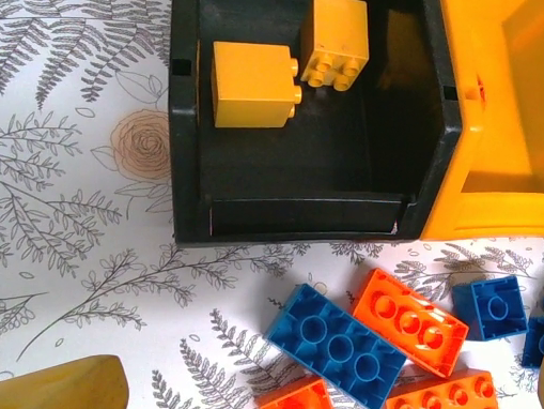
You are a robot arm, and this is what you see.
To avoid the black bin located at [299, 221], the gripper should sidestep right.
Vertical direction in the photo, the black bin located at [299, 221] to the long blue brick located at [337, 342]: down.
